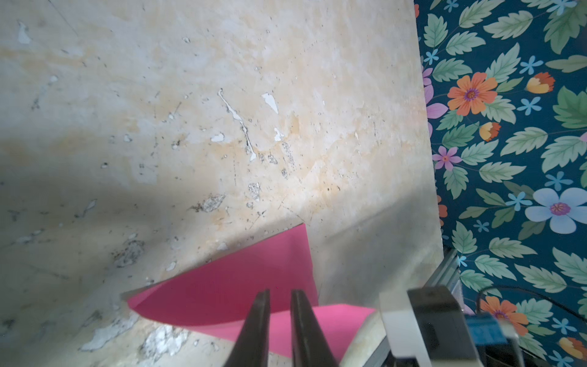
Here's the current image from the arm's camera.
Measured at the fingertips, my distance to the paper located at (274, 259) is 0.085 meters.
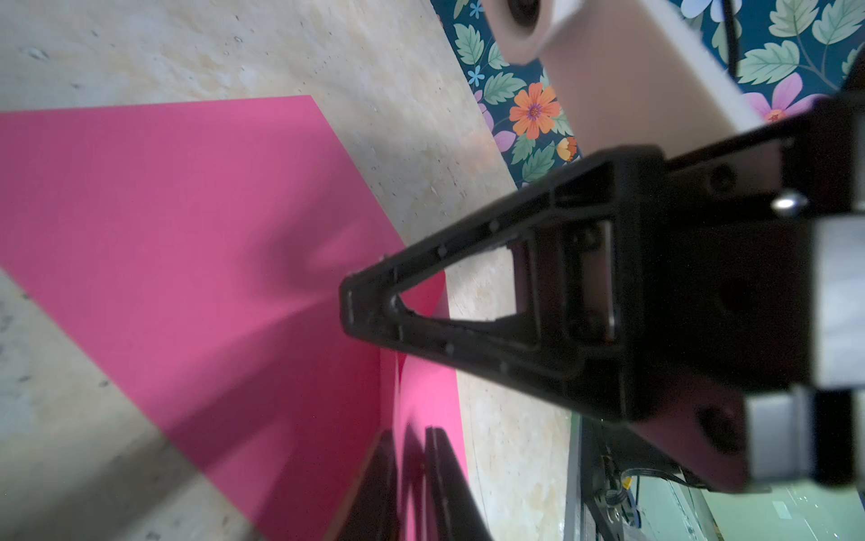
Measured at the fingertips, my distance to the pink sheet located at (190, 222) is 0.103 meters.
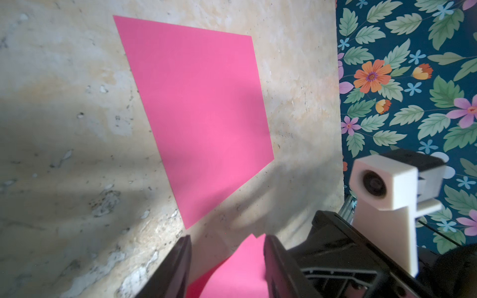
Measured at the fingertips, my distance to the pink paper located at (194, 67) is 0.129 meters.
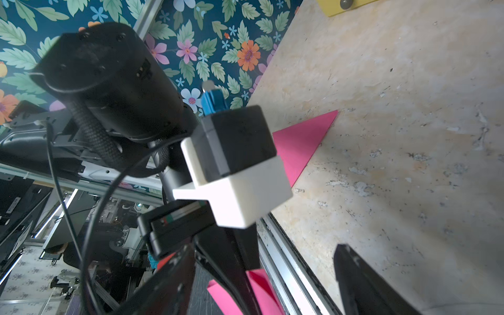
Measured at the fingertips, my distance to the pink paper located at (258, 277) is 0.043 meters.
